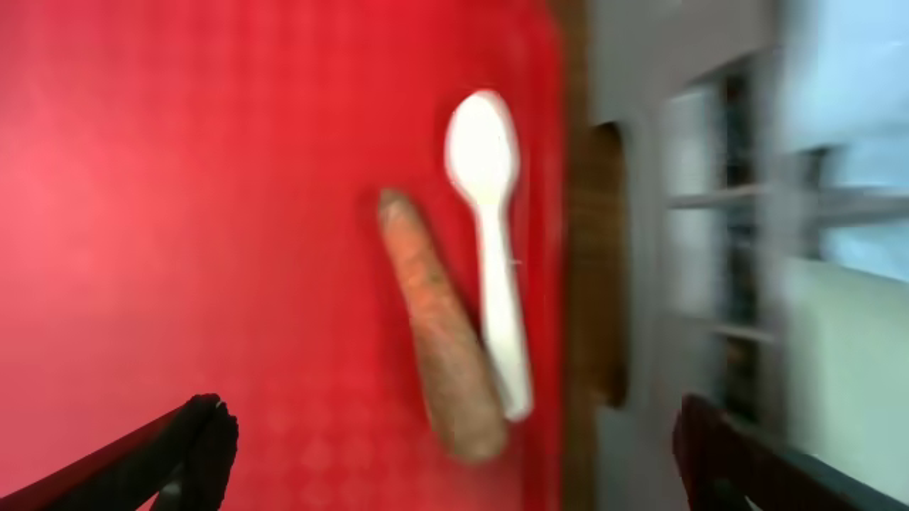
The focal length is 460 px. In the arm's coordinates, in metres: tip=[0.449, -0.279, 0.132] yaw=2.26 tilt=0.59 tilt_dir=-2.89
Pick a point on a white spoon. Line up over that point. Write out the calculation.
White spoon: pixel (480, 151)
Spot straight below the gripper: (381, 345)
Gap right in the image ≈ 0.045 m
Gap up in the image ≈ 0.097 m
Image right, in the arm's axes = (cos(yaw), sin(yaw)) = (cos(2.26), sin(2.26)) = (-0.636, 0.772)
Image up, in the arm's axes = (-sin(yaw), cos(yaw)) = (-0.772, -0.636)
Move = gap right × image right + gap up × image up = 0.045 × (-0.636, 0.772) + 0.097 × (-0.772, -0.636) = (-0.104, -0.027) m
Goal = tip + move = (0.449, -0.279) + (-0.104, -0.027) = (0.345, -0.306) m
Distance to move = √((-0.104)² + (-0.027)²) = 0.107 m
Already lined up (within 0.02 m)? 0.107 ≥ 0.02, so no
